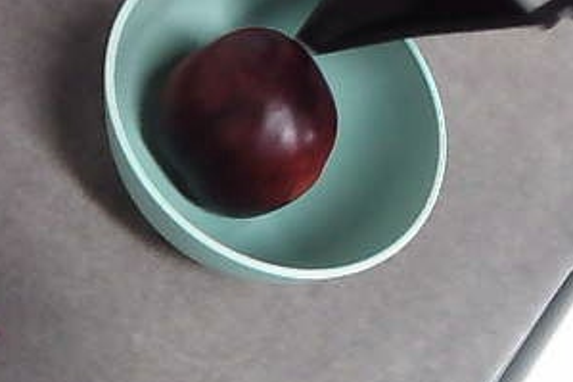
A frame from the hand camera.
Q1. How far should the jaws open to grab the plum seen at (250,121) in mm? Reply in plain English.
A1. To fit around the plum seen at (250,121), the fingers should spread 59 millimeters.

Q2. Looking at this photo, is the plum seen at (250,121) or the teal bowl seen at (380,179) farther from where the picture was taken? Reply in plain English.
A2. In this photo, of the plum seen at (250,121) and the teal bowl seen at (380,179), the more distant one is the teal bowl.

